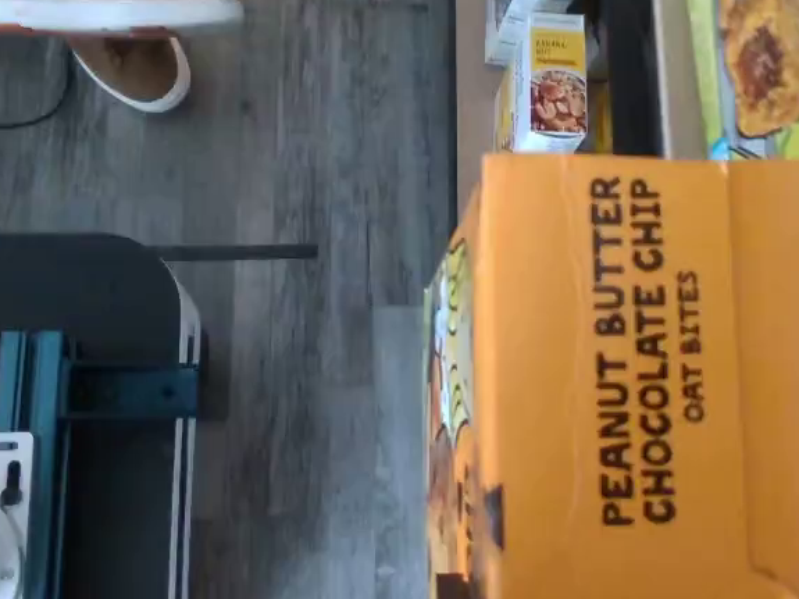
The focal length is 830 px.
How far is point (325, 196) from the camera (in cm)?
108.9
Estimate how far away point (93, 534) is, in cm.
65.0
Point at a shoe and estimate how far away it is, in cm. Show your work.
Pixel: (145, 72)
Edge pixels: (88, 75), (189, 75)
Size in the image = 189 - 88 = 101 px
Actual size ≈ 12.2 cm
Distance = focal length × actual size / size in the image = 830 × 12.2 / 101 = 100.3 cm
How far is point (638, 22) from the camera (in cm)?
38.7
